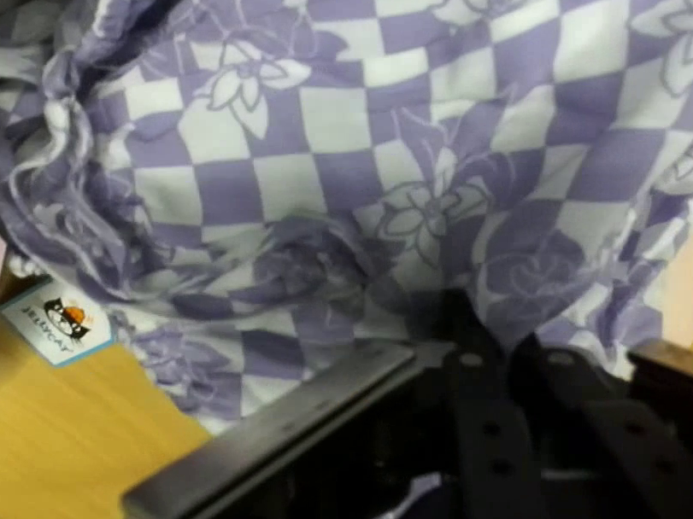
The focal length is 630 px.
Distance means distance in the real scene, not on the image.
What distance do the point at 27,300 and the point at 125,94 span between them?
11.3cm

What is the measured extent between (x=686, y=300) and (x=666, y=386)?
19.8 centimetres

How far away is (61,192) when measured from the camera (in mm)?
177

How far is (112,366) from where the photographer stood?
0.262m

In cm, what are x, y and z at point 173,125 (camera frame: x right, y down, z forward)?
(-4.6, -3.6, 17.0)

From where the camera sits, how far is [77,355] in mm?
257

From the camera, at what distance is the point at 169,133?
0.170 meters

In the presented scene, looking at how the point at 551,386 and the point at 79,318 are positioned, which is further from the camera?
the point at 79,318

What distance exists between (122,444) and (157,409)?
21mm

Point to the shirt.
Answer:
[378,158]

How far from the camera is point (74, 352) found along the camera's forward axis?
0.256m

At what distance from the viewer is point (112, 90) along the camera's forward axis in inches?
6.77

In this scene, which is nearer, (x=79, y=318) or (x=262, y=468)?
(x=262, y=468)

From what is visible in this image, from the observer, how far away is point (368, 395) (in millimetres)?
114

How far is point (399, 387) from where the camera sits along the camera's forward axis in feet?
0.384

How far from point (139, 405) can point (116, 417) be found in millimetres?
11

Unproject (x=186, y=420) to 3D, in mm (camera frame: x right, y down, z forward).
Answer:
(-69, 70, 273)
